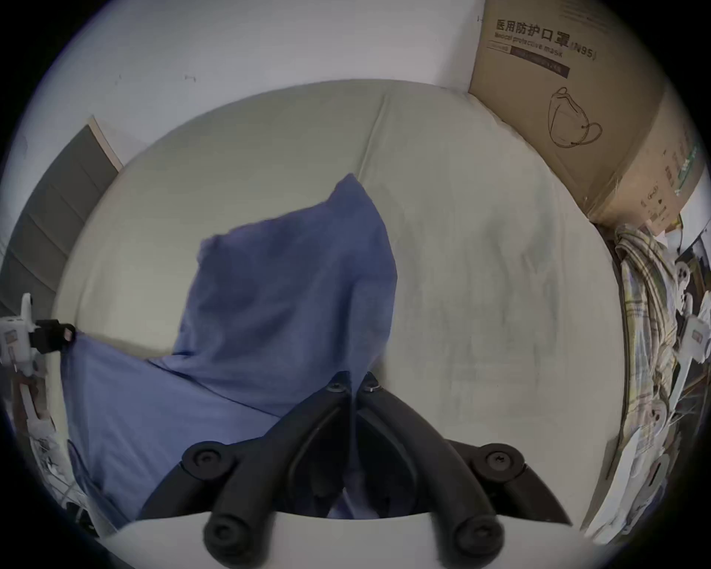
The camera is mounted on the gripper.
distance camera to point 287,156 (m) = 0.222
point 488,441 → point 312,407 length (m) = 0.122
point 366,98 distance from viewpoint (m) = 0.323
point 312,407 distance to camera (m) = 0.073
